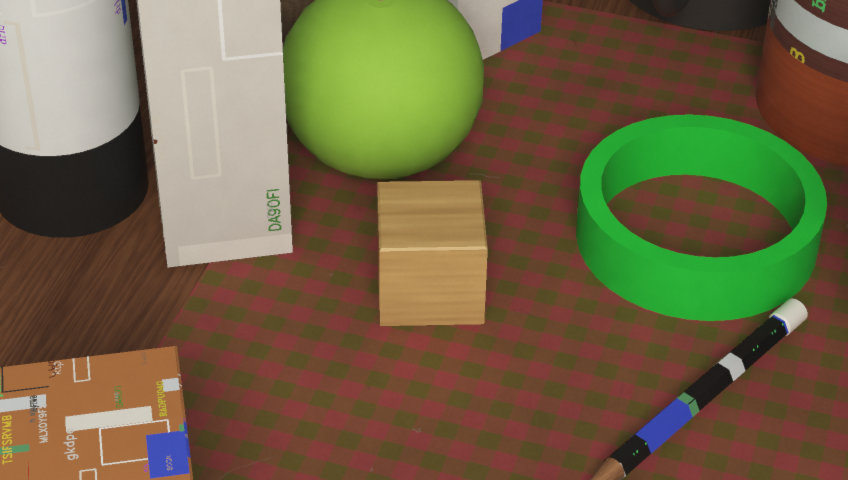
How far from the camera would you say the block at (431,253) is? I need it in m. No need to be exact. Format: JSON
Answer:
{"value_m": 0.63}
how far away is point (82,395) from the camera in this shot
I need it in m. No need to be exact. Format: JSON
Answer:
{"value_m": 0.53}
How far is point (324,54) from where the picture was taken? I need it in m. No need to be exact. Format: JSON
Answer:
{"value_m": 0.67}
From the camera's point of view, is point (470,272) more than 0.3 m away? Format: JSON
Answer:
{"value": true}
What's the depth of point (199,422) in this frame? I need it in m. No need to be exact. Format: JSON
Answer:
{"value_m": 0.62}
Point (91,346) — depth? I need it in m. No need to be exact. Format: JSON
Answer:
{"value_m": 0.65}
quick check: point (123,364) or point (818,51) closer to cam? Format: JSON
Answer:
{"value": "point (123,364)"}
